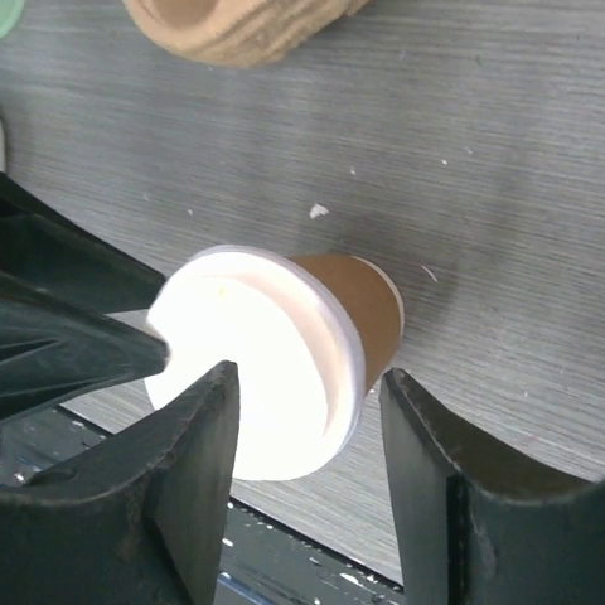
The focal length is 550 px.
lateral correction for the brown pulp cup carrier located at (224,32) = Left.
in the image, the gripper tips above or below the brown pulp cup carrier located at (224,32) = Below.
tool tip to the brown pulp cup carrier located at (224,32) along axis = 11.3 centimeters.
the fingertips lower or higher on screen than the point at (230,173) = Lower.
